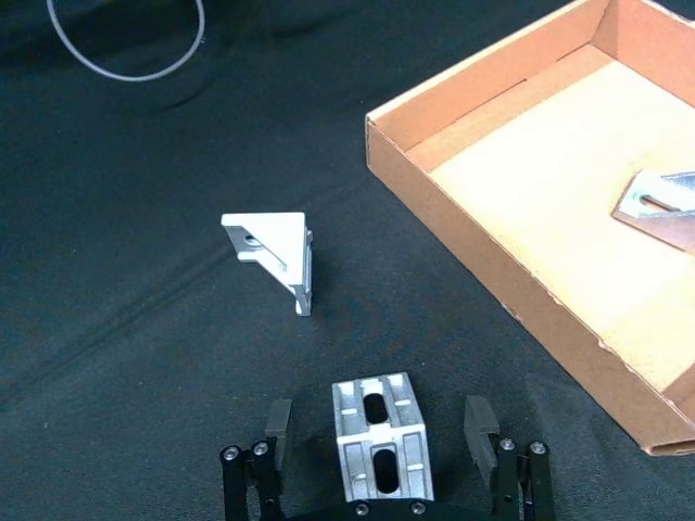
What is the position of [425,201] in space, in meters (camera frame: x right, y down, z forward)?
(0.041, -0.031, 0.222)

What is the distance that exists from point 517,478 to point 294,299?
0.129 m

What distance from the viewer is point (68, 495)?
7.01 inches

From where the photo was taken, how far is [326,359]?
0.664 ft

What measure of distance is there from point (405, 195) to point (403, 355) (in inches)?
3.47

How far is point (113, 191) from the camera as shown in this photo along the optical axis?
0.256 metres

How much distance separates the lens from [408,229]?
236 mm

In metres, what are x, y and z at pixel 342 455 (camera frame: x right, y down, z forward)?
(-0.001, 0.072, 0.158)

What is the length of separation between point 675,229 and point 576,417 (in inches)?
4.34

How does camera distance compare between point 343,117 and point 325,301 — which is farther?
point 343,117

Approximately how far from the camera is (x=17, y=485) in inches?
7.10

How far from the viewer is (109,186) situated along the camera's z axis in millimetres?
258

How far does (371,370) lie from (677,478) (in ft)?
0.433

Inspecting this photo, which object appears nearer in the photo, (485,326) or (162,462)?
(162,462)

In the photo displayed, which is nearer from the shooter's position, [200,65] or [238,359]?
[238,359]

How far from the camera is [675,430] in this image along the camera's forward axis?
0.157 metres

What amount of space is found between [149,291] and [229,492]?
0.133 metres

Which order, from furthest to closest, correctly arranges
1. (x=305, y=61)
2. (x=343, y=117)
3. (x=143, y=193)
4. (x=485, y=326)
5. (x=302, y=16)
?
1. (x=302, y=16)
2. (x=305, y=61)
3. (x=343, y=117)
4. (x=143, y=193)
5. (x=485, y=326)

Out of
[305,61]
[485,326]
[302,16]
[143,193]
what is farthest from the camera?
[302,16]

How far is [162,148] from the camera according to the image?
0.271 meters

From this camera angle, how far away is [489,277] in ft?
0.684

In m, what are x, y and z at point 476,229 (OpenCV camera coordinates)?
(0.060, -0.015, 0.197)

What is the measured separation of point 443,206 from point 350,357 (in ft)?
0.282
